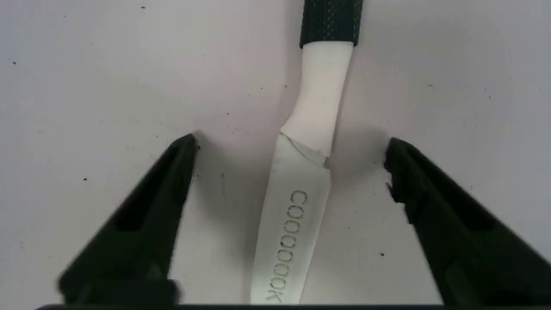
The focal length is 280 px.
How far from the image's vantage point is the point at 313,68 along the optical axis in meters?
0.113

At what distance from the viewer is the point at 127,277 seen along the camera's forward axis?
65 millimetres

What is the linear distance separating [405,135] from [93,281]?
124 mm

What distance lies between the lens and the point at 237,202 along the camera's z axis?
0.135 meters

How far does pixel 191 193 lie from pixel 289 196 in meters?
0.047

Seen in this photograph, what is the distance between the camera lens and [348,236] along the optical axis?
0.138 m

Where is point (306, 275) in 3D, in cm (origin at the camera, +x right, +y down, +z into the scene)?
(1.6, 5.7, 13.4)

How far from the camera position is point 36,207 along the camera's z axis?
13.6cm

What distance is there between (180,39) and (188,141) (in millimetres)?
43

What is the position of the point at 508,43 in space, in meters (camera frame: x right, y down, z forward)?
(0.098, -0.047, 0.116)

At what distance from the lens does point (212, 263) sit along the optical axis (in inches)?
5.65

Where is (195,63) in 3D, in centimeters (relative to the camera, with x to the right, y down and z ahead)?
(-3.3, -3.9, 11.9)

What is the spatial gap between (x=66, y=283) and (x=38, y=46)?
0.109 m

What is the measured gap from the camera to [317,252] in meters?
0.141

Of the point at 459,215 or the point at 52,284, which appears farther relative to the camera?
the point at 52,284

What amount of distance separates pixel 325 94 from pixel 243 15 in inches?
1.83

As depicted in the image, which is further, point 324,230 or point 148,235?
point 324,230

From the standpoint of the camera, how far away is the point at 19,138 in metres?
0.128

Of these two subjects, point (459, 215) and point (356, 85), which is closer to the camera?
point (459, 215)

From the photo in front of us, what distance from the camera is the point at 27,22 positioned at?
0.382 ft

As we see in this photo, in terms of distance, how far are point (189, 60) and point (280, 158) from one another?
0.057 m
